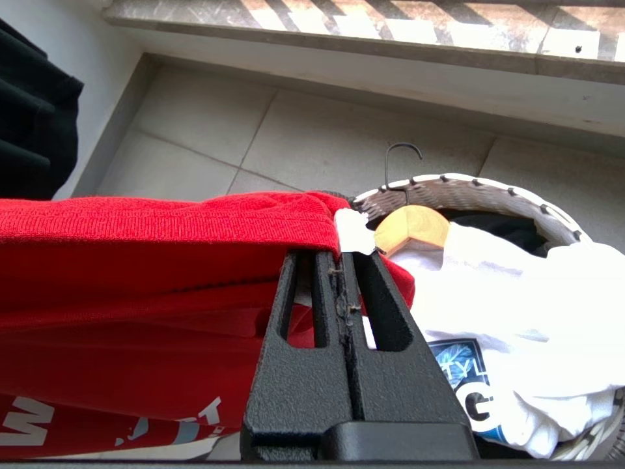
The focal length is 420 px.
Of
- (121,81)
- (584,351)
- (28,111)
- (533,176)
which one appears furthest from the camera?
(121,81)

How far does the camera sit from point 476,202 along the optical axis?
544 millimetres

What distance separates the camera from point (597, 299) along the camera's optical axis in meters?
0.396

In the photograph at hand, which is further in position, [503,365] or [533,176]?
[533,176]

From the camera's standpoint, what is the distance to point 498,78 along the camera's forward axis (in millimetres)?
678

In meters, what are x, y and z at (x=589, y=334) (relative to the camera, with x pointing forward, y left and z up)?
(0.391, -0.252, -0.091)

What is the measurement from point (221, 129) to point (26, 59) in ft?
2.220

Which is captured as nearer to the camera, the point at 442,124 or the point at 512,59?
the point at 512,59

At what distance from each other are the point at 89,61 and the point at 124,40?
14.2 centimetres

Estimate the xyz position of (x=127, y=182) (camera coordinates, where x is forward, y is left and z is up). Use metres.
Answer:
(1.439, 0.648, 0.181)

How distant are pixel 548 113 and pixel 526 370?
1.608 ft

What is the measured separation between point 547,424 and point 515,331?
0.087 meters

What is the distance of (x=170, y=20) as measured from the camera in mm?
1055

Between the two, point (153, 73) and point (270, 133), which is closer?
point (270, 133)

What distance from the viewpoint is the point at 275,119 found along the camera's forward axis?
1172 millimetres

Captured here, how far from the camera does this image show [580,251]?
0.422 m

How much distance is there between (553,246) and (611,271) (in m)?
0.098

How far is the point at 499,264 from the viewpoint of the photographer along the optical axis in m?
0.459

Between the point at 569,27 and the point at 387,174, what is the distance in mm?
447

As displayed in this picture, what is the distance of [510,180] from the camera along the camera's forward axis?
82.9 centimetres

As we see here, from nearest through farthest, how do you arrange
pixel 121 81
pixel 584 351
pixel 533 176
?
pixel 584 351
pixel 533 176
pixel 121 81

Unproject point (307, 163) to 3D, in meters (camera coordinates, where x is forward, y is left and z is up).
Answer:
(1.077, 0.014, 0.181)

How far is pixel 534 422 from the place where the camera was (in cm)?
40.2
